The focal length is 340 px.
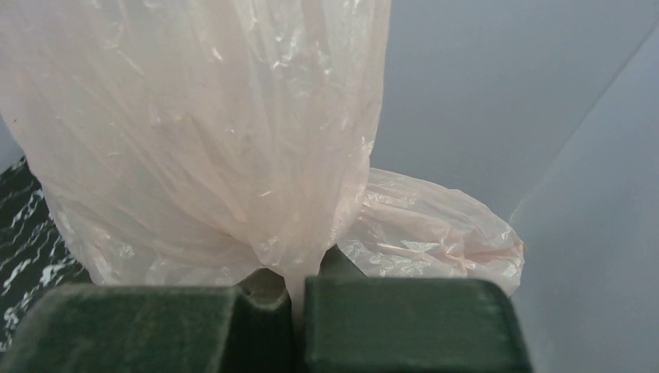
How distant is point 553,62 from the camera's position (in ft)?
1.875

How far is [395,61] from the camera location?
2.025 ft

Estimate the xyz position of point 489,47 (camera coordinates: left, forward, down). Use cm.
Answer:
(-27.5, 57.5, -24.5)

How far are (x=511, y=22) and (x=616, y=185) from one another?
30.3 centimetres

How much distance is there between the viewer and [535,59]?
574mm

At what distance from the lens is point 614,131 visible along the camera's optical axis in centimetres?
53.6

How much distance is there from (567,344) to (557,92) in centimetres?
42.8

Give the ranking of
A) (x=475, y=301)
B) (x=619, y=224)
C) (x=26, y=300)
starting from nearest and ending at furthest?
(x=475, y=301)
(x=619, y=224)
(x=26, y=300)

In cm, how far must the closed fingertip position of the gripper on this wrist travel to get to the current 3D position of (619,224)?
54.3

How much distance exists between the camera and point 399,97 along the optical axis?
66.1 cm

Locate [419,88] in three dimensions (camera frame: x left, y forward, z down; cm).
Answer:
(-17.0, 64.1, -19.4)

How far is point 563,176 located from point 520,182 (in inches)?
4.21

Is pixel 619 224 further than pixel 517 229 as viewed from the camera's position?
No

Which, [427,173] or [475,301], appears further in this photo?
[427,173]

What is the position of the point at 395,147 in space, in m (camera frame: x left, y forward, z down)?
(-0.141, 0.734, -0.093)

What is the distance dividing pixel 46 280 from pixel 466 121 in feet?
2.732

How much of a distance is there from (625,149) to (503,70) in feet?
0.734

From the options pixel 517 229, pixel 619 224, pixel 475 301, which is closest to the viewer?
pixel 475 301

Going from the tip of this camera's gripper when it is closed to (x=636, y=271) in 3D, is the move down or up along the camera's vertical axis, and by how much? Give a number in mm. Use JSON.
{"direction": "down", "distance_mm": 90}

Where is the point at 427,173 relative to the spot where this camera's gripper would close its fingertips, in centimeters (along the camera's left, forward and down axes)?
(-22.7, 61.4, -5.5)

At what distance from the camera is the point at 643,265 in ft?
1.425

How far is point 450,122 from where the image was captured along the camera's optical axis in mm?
675

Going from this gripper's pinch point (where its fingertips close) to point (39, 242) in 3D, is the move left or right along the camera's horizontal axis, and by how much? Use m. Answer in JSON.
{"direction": "left", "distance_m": 0.548}

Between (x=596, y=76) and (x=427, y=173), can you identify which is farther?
(x=427, y=173)

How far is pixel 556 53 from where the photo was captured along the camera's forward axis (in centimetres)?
56.2

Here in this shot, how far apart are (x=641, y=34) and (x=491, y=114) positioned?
23.7 centimetres

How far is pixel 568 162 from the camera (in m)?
0.629
